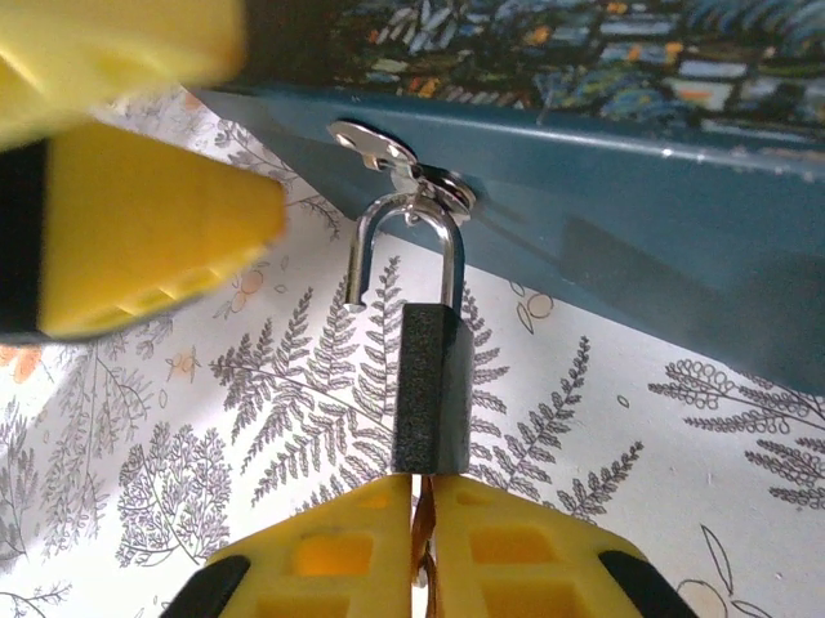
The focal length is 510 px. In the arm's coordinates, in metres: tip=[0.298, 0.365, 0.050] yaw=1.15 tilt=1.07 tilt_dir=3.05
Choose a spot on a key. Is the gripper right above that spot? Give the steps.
Key: at (422, 533)
Where the gripper would land: (496, 523)
Offset right in the picture ≈ 0.004 m
Offset up in the picture ≈ -0.006 m
Picture right, in the arm's axes = (cos(yaw), sin(yaw)) = (cos(1.15), sin(1.15)) = (0.408, 0.913)
Picture up, in the arm's axes = (-sin(yaw), cos(yaw)) = (-0.913, 0.408)
Move = offset right × picture right + offset up × picture up = 0.004 × (0.408, 0.913) + (-0.006) × (-0.913, 0.408) = (0.007, 0.001) m
Goal = tip + move = (0.298, 0.365) + (0.007, 0.001) = (0.305, 0.366) m
Length of the move = √(0.007² + 0.001²) = 0.007 m
Lined up (within 0.02 m)? 0.007 < 0.02, so yes
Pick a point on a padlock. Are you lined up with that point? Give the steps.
Padlock: at (432, 388)
Where the gripper would land: (496, 523)
Offset right in the picture ≈ 0.012 m (measured parallel to the ground, though from here the point appears left of the landing spot)
Offset up in the picture ≈ 0.015 m
Picture right, in the arm's axes = (cos(yaw), sin(yaw)) = (cos(1.15), sin(1.15)) = (0.408, 0.913)
Picture up, in the arm's axes = (-sin(yaw), cos(yaw)) = (-0.913, 0.408)
Move = offset right × picture right + offset up × picture up = 0.012 × (0.408, 0.913) + 0.015 × (-0.913, 0.408) = (-0.009, 0.017) m
Goal = tip + move = (0.298, 0.365) + (-0.009, 0.017) = (0.289, 0.382) m
Length of the move = √((-0.009)² + 0.017²) = 0.019 m
Lined up (within 0.02 m)? 0.019 < 0.02, so yes
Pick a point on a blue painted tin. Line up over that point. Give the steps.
Blue painted tin: at (619, 246)
Where the gripper would land: (496, 523)
Offset right in the picture ≈ 0.045 m
Offset up in the picture ≈ 0.036 m
Picture right, in the arm's axes = (cos(yaw), sin(yaw)) = (cos(1.15), sin(1.15)) = (0.408, 0.913)
Picture up, in the arm's axes = (-sin(yaw), cos(yaw)) = (-0.913, 0.408)
Move = offset right × picture right + offset up × picture up = 0.045 × (0.408, 0.913) + 0.036 × (-0.913, 0.408) = (-0.015, 0.056) m
Goal = tip + move = (0.298, 0.365) + (-0.015, 0.056) = (0.283, 0.421) m
Length of the move = √((-0.015)² + 0.056²) = 0.058 m
Lined up before moving (within 0.02 m)? 0.058 ≥ 0.02, so no
